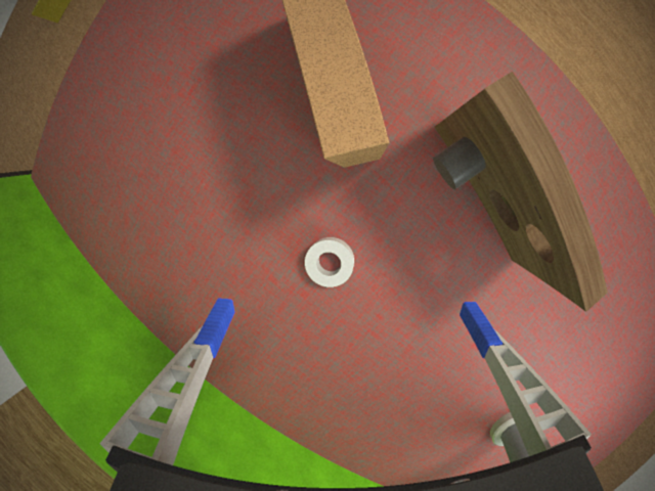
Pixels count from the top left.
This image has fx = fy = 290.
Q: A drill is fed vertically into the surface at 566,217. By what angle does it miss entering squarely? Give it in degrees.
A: 0°
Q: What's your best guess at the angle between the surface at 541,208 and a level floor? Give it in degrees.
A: 89°
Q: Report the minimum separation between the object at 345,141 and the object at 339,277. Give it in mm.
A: 91 millimetres
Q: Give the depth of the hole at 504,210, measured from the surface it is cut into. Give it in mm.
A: 15 millimetres
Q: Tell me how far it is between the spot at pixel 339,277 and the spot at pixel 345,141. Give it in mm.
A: 215 millimetres
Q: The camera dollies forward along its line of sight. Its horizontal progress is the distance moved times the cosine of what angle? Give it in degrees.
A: 75°
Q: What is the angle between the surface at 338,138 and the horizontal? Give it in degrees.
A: 0°
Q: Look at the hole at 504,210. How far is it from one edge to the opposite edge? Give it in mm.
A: 54 millimetres
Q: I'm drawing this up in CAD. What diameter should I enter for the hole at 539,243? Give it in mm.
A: 45 millimetres
